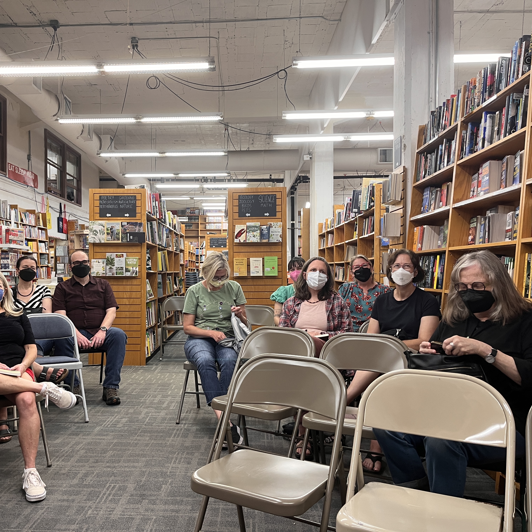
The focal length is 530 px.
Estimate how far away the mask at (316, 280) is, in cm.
348.0
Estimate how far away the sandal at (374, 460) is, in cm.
304.0
